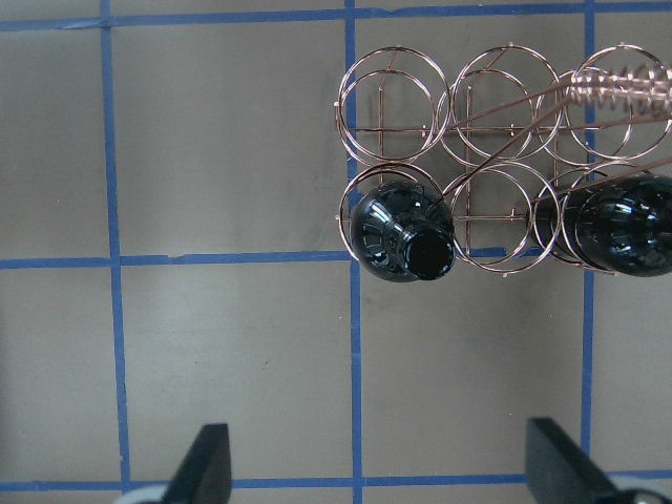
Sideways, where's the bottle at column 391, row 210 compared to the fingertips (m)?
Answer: Right by 0.022 m.
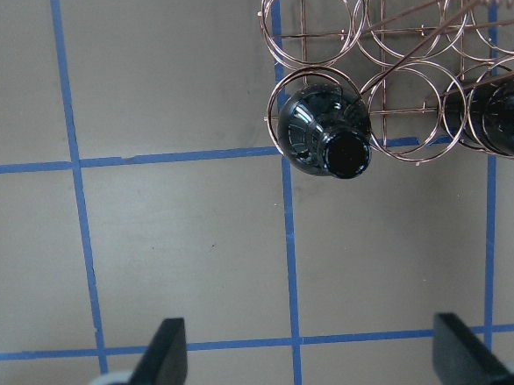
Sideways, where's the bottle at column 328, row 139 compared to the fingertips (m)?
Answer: Right by 0.016 m.
